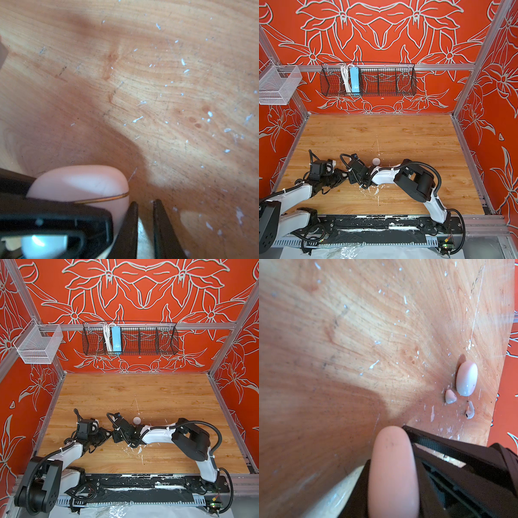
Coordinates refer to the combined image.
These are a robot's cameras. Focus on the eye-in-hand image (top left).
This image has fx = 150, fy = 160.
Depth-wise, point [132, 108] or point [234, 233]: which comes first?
point [234, 233]

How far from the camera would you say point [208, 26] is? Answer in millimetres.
99

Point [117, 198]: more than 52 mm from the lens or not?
yep

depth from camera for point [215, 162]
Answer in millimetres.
86

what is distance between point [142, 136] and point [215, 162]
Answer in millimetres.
53

